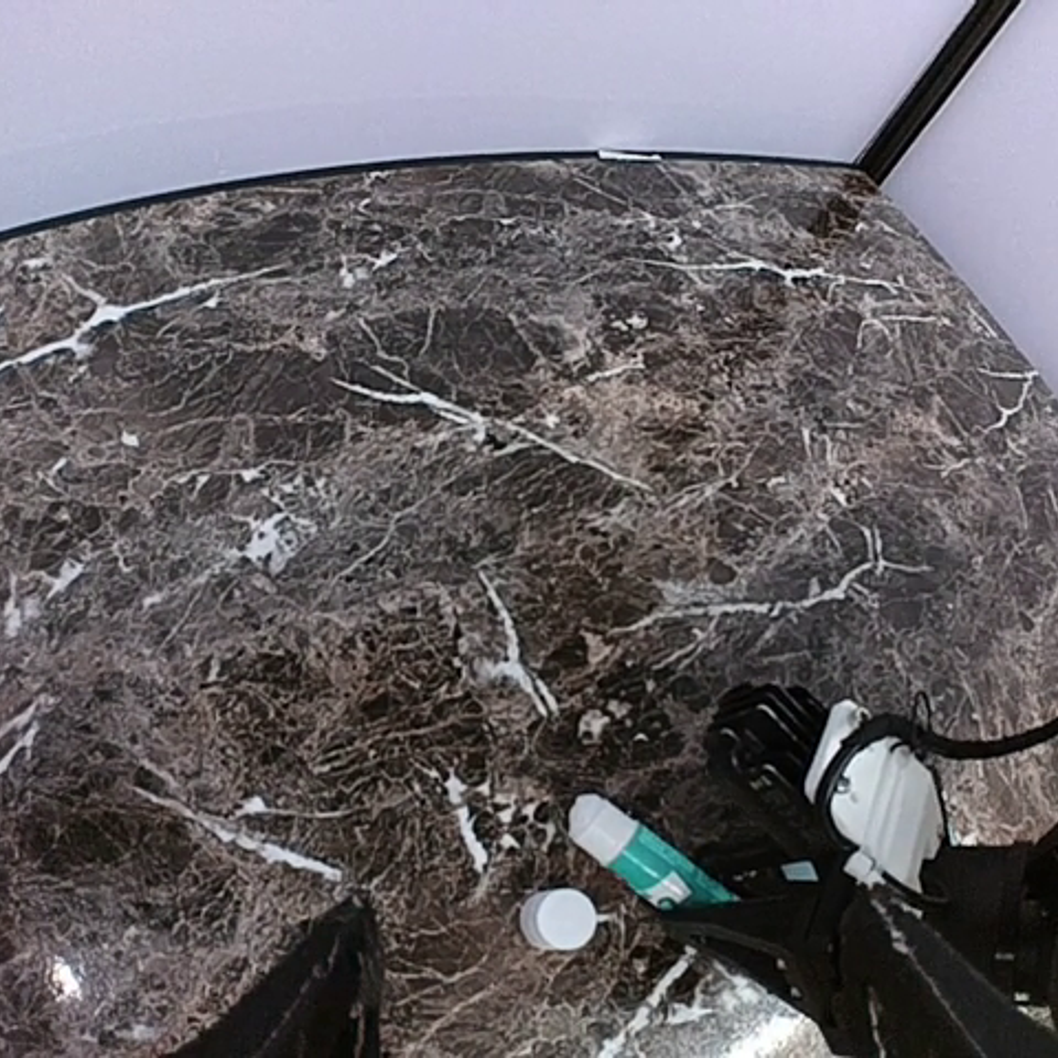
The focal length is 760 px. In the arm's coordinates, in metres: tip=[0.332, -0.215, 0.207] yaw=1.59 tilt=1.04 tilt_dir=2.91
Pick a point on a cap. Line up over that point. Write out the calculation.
Cap: pixel (556, 915)
Where the gripper would land: (413, 949)
Error right in the picture ≈ 0.047 m
Error up in the picture ≈ 0.015 m
Picture right, in the arm's axes = (cos(yaw), sin(yaw)) = (cos(1.59), sin(1.59)) = (-0.019, 1.000)
Picture up, in the arm's axes = (-sin(yaw), cos(yaw)) = (-1.000, -0.019)
Move = error right · picture right + error up · picture up = 0.047 · (-0.019, 1.000) + 0.015 · (-1.000, -0.019) = (-0.016, 0.047) m
Goal = tip + move = (0.332, -0.215) + (-0.016, 0.047) = (0.316, -0.168) m
Length of the move = √((-0.016)² + 0.047²) = 0.050 m
Lined up before moving (within 0.02 m)? 0.050 ≥ 0.02, so no
